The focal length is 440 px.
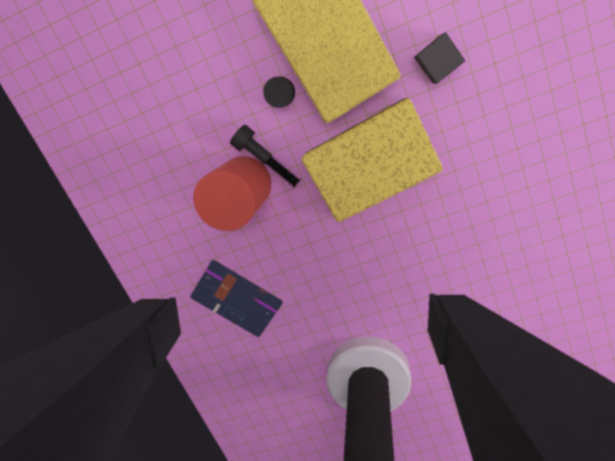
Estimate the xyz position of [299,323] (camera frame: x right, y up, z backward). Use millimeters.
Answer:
(-8, -99, -468)

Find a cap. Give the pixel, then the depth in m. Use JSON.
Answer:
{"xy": [279, 91], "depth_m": 0.375}

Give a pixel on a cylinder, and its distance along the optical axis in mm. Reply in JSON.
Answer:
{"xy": [232, 193], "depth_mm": 356}

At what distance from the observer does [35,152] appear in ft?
2.38

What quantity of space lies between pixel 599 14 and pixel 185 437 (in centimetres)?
86.9

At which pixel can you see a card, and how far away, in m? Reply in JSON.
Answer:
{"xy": [235, 299], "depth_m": 0.467}

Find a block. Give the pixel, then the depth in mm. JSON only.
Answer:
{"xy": [439, 58], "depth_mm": 339}

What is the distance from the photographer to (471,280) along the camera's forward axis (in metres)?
0.43

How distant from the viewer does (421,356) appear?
46.4 centimetres

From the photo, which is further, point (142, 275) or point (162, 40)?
point (142, 275)

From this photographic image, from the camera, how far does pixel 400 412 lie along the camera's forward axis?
19.35 inches

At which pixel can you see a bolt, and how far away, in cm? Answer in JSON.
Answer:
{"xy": [260, 153], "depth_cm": 39.4}

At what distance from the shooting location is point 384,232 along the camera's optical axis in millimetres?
422

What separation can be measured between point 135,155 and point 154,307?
358 millimetres

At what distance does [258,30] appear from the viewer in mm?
376

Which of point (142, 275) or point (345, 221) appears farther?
point (142, 275)

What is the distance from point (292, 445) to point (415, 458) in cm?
14.7

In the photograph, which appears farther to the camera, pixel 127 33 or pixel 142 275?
pixel 142 275

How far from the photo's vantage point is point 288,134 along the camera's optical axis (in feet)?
1.32

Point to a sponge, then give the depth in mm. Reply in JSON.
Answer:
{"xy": [372, 160], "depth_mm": 375}

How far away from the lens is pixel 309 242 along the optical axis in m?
0.44

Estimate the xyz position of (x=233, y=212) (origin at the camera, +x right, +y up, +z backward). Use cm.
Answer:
(-6.0, 1.5, -36.2)

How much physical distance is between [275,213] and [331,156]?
0.286 ft
